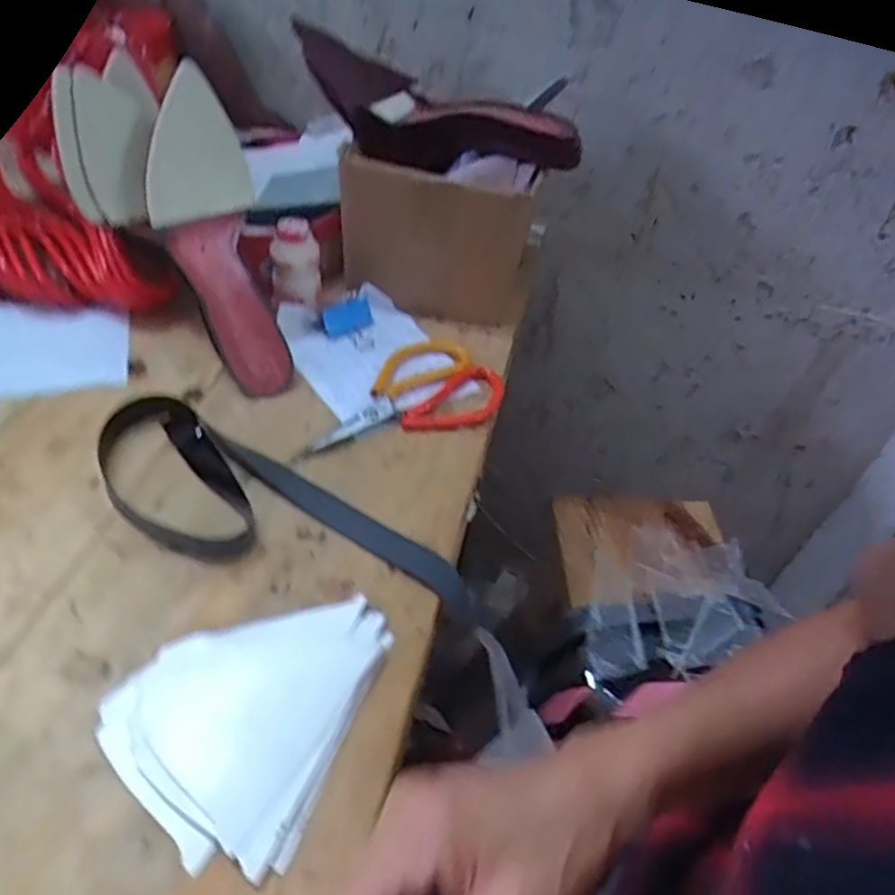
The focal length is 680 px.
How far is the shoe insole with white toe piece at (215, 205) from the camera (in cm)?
58.5
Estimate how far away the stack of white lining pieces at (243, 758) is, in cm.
39.5
